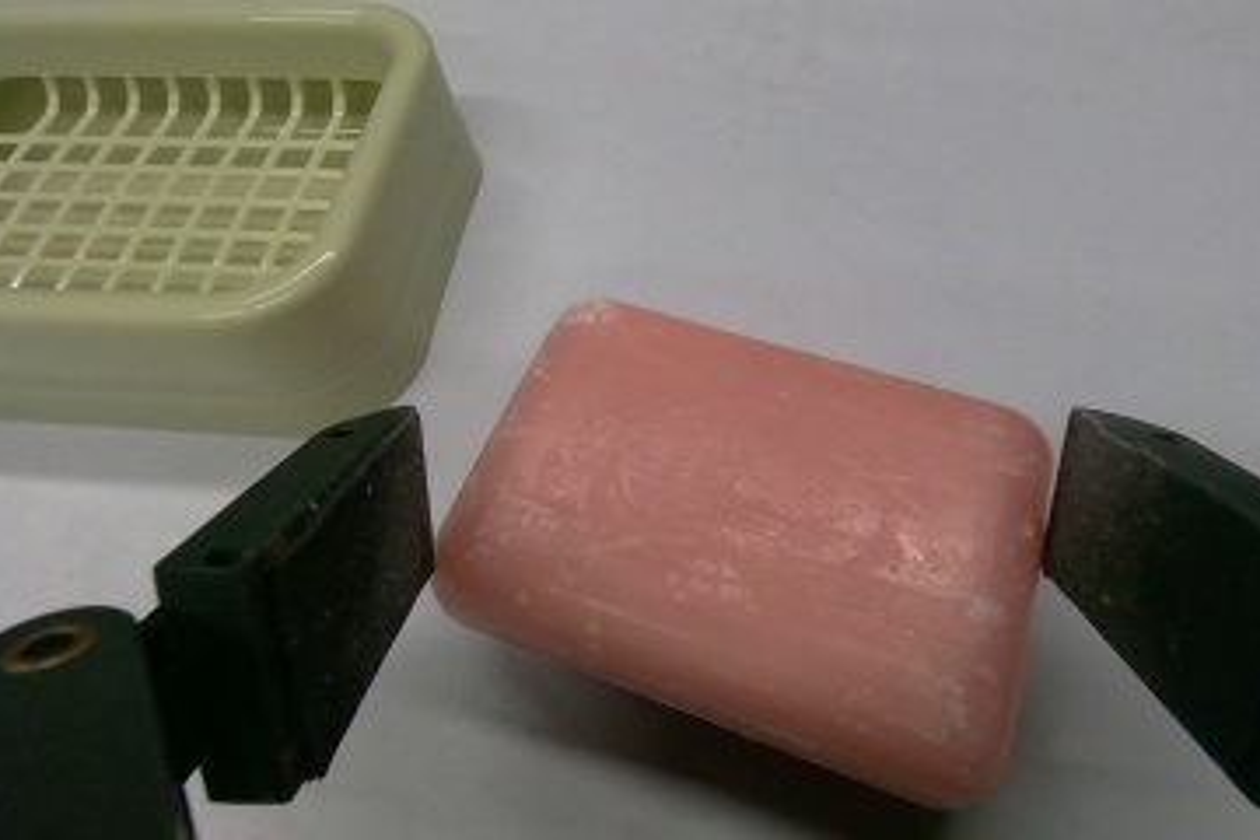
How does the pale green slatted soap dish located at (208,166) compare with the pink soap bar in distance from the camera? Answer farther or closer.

farther

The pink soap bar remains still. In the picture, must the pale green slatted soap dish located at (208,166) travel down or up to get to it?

down

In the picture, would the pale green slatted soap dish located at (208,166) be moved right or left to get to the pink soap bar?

right

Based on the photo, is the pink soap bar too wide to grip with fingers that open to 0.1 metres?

no

